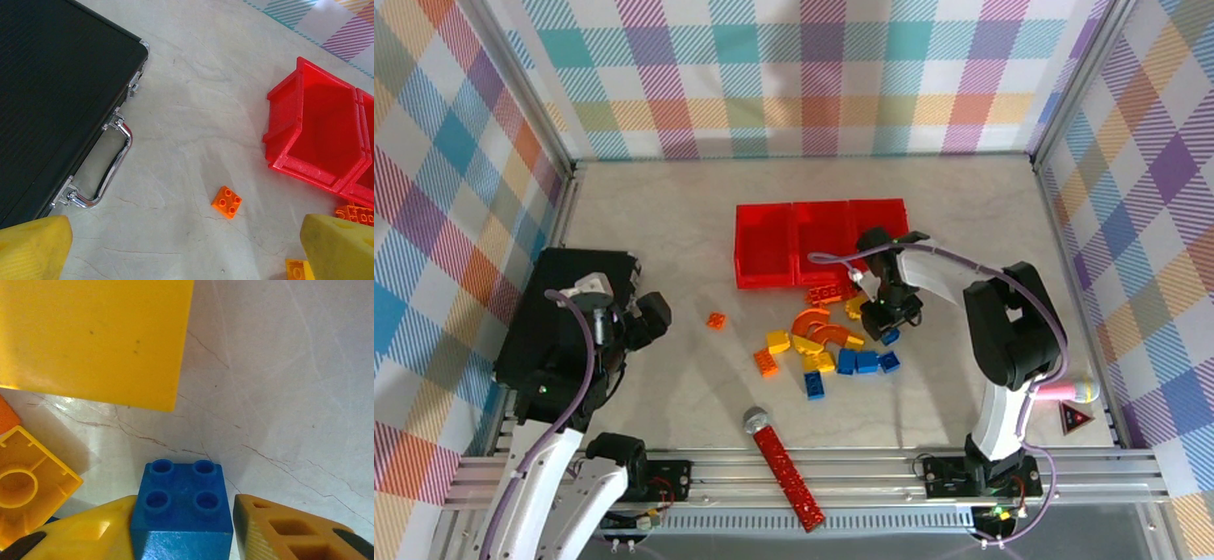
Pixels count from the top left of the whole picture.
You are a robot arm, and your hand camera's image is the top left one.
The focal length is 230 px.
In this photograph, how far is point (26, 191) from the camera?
187mm

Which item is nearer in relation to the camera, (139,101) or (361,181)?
(139,101)

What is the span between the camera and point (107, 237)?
0.807ft

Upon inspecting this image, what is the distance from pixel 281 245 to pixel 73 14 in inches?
15.53

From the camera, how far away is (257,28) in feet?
1.60

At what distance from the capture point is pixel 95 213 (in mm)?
250

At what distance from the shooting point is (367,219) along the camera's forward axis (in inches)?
14.06

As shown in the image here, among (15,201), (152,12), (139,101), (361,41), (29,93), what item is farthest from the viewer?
(361,41)

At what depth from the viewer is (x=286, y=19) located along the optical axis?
539 mm

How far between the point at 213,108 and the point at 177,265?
22.6cm

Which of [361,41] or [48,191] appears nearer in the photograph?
[48,191]

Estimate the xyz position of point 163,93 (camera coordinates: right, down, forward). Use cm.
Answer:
(-2.9, -7.1, 34.2)

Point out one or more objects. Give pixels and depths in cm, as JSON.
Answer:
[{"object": "red bins", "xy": [319, 134], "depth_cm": 40.6}]

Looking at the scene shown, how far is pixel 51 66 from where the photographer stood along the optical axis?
0.23 m

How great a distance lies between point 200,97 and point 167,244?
0.712 feet

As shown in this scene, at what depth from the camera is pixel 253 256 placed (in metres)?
0.29

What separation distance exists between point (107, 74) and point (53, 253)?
20.6 cm

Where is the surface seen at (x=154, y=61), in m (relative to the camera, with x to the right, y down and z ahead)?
(-0.044, -0.123, 0.358)
